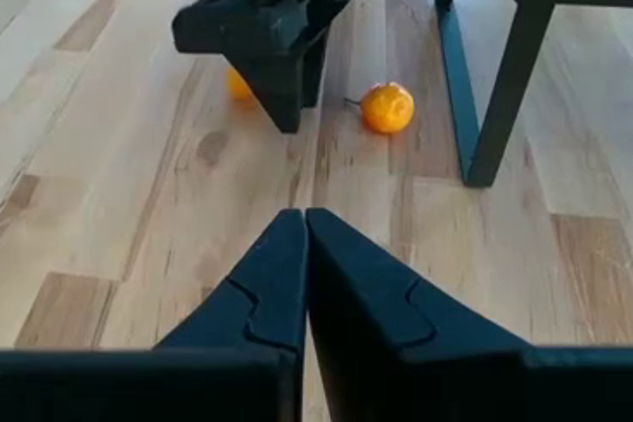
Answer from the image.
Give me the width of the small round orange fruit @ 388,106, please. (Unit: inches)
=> 1.3 inches
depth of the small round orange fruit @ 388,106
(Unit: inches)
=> 13.6 inches
